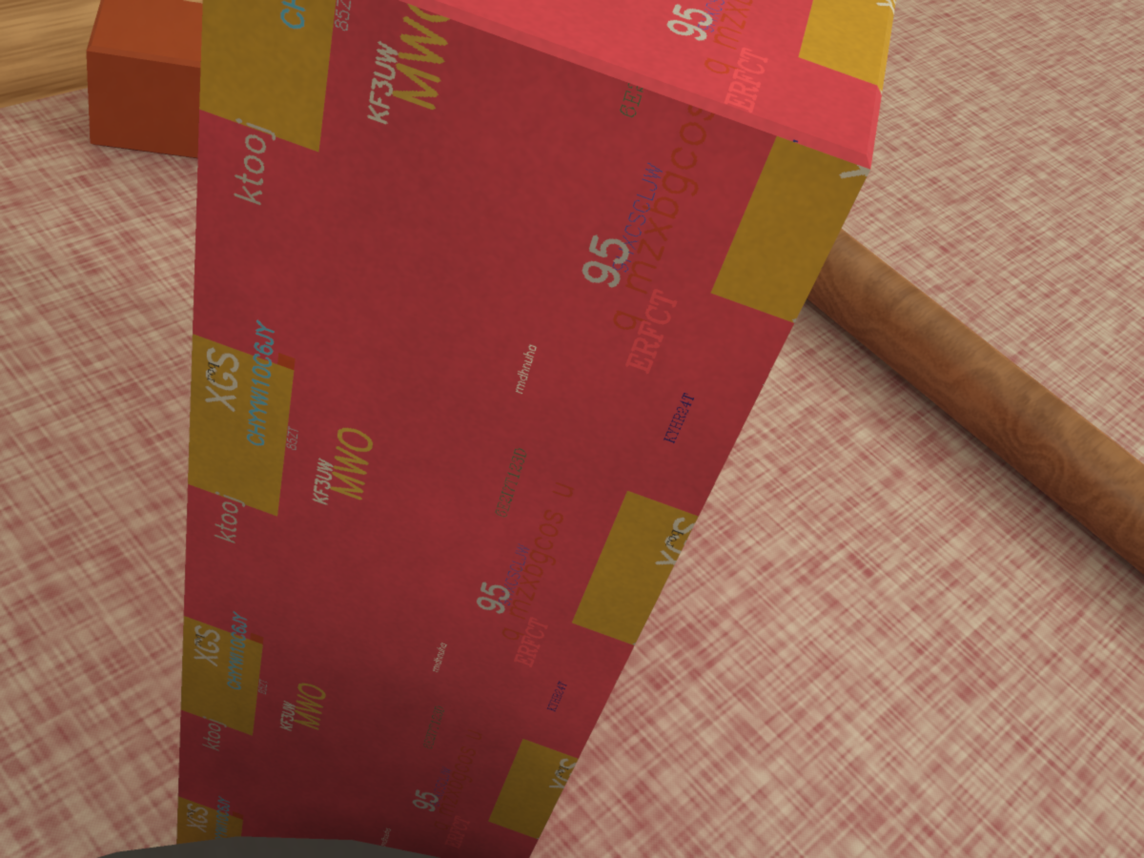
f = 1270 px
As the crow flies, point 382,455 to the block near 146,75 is 0.268 m.
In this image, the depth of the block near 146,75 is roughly 0.380 m.
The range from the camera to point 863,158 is 0.115 m.
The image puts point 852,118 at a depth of 0.119 m.
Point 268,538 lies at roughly 0.176 m from the camera.
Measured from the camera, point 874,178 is 0.494 m away.
